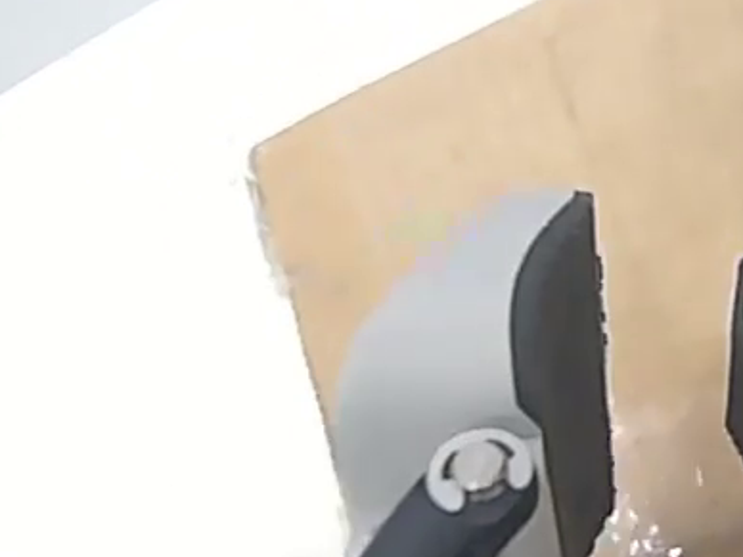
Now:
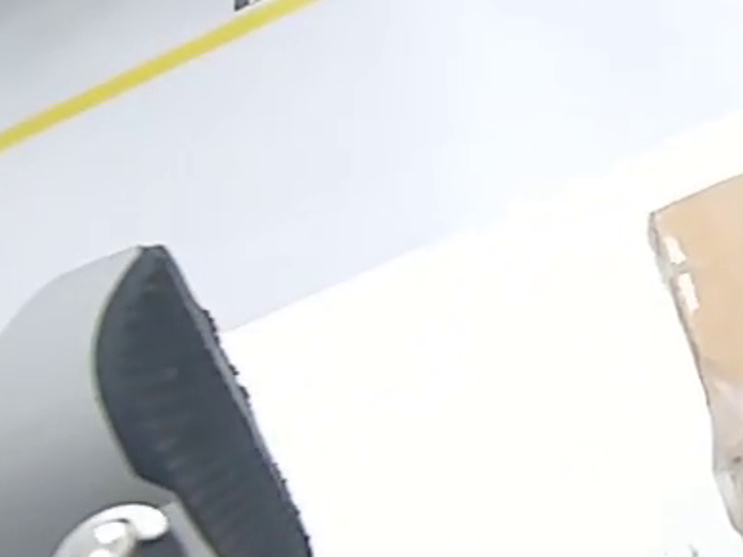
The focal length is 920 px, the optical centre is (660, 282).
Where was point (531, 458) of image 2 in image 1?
[262, 354]
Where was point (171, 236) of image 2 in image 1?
out of view
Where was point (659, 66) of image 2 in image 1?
out of view
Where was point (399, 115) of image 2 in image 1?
out of view
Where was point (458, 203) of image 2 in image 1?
out of view
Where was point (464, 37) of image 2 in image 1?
out of view
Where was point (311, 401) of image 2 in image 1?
out of view
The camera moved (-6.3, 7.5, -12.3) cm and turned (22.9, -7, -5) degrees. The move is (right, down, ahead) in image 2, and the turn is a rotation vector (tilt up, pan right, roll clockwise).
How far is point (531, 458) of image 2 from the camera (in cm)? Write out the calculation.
In image 1: (262, 354)
Lens distortion: small
With the camera's turn undone = (262, 354) rotated by (-22.9, 7, 5) degrees = (333, 710)
Disparity in y = 710 - 458 = 252 px
Pixels from centre = 710 - 282 = 428 px
Depth = (focal length * move down - pixels from centre * move ahead) / disparity = (920 * 7.5 - 428 * (-12.3)) / 252 = (6900 - (-5264.4)) / 252 = 12164.4 / 252 = 48.3 cm
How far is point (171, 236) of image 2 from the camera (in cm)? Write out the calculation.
In image 1: out of view, so can't triangulate
Depth ~ 176.7 cm
